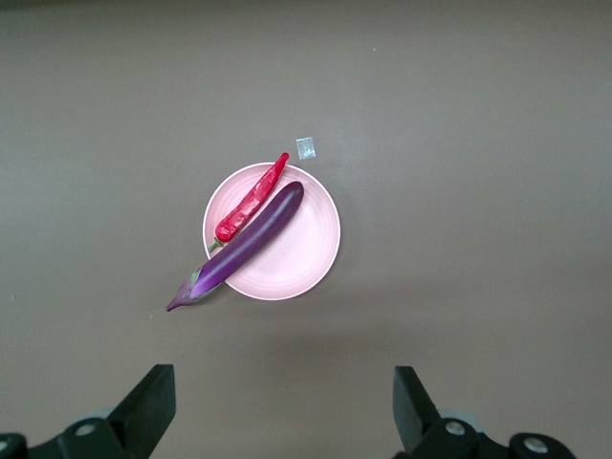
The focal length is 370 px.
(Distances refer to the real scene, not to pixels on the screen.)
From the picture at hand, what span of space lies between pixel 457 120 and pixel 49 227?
25.09 inches

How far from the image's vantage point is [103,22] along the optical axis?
54.9 centimetres

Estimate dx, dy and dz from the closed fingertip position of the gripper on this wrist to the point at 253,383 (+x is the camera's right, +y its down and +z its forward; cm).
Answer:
(-7.4, 16.9, 40.4)

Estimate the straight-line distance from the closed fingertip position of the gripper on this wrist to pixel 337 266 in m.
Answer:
0.392

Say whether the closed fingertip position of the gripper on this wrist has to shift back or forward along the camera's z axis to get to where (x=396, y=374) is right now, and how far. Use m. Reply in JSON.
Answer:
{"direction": "back", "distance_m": 0.019}

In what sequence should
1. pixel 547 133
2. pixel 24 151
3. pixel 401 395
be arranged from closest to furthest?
pixel 401 395
pixel 547 133
pixel 24 151

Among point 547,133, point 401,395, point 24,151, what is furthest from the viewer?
point 24,151

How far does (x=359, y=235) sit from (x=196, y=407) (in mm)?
368

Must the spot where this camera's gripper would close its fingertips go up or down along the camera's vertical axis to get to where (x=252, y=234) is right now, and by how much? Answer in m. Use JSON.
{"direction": "up", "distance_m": 0.061}

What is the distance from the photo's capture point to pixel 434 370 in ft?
1.814

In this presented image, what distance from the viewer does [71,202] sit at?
0.566 meters

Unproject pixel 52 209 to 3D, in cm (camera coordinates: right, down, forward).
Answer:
(-39.7, -3.7, 56.8)

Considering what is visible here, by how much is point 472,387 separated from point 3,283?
0.743 m

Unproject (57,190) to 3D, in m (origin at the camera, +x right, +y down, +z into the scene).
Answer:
(-0.387, -0.066, 0.566)

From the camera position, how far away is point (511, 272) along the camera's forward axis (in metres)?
0.540

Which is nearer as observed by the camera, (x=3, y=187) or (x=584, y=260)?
(x=584, y=260)

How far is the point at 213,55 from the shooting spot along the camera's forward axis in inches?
21.45

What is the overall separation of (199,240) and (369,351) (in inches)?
12.05

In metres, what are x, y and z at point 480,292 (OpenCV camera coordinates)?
(0.253, 0.086, 0.544)

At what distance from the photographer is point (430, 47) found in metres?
0.529

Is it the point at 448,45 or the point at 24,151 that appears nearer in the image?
the point at 448,45

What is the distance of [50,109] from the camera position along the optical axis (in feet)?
1.836

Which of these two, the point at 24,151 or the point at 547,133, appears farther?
the point at 24,151

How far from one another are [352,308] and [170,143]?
0.367 m

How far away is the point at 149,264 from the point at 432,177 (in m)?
0.444

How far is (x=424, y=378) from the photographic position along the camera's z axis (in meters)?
0.553

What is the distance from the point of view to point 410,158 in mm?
540
